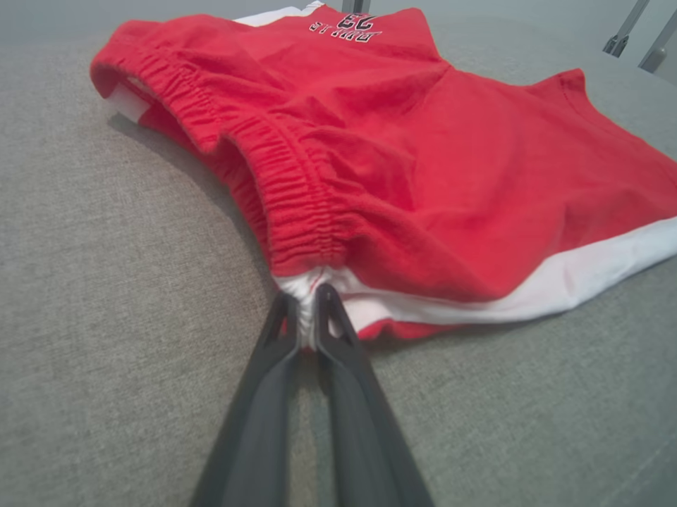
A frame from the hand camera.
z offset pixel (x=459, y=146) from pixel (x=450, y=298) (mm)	68
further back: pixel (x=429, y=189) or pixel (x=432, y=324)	pixel (x=429, y=189)
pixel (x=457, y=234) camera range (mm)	153
